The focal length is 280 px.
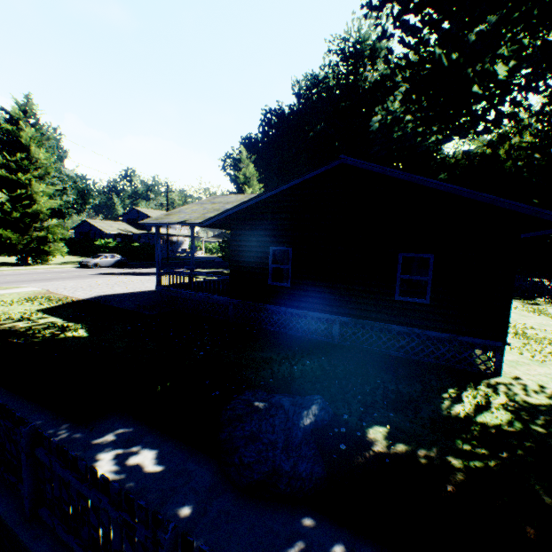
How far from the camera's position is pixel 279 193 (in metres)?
11.5

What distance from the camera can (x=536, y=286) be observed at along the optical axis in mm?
24779

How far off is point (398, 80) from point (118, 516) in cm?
5496

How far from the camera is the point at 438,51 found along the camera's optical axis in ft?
31.8

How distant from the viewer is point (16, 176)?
3076cm

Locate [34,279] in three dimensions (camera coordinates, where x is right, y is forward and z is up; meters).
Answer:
(-19.10, 22.56, -0.32)

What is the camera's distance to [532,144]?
134 feet

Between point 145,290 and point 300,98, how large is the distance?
47.9 metres

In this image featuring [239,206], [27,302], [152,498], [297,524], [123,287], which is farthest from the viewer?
[123,287]

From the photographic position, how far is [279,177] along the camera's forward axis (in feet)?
164

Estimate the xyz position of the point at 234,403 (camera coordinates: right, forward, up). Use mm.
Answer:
(-907, 6265, -2803)

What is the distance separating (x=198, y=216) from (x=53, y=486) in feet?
39.9

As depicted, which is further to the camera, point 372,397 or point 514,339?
point 514,339

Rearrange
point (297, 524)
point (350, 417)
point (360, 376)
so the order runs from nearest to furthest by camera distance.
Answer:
point (297, 524) < point (350, 417) < point (360, 376)

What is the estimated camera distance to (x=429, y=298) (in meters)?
9.15

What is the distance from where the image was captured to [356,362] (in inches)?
360

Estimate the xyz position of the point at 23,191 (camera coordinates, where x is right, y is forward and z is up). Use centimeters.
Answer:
(-2665, 3013, 895)

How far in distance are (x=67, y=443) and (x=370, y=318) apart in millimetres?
9156

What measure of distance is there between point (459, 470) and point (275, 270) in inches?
494

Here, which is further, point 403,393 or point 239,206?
point 239,206

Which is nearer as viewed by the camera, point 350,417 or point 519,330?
point 350,417

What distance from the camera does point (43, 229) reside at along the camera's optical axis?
3388 cm

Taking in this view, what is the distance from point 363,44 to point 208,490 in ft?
191
